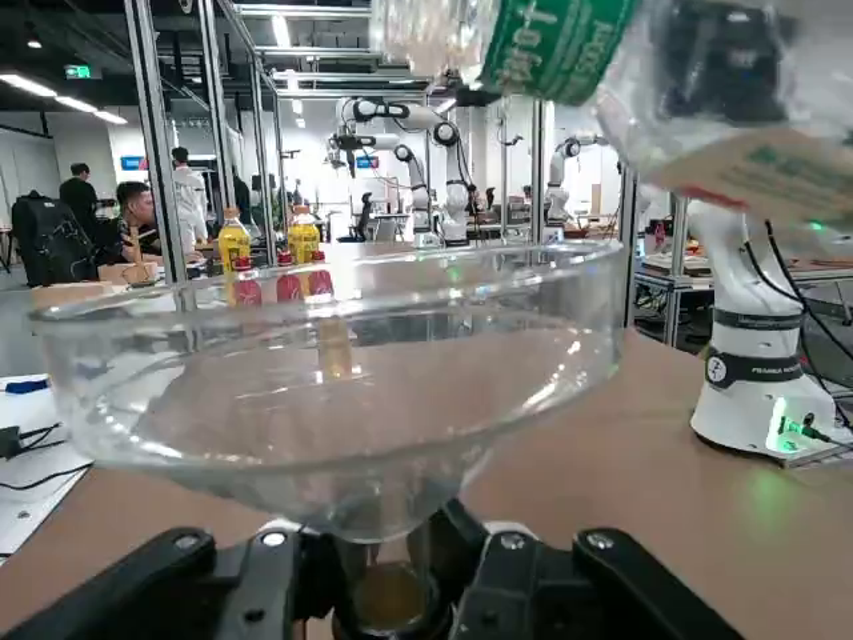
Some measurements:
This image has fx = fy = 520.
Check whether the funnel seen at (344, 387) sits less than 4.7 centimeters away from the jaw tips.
No
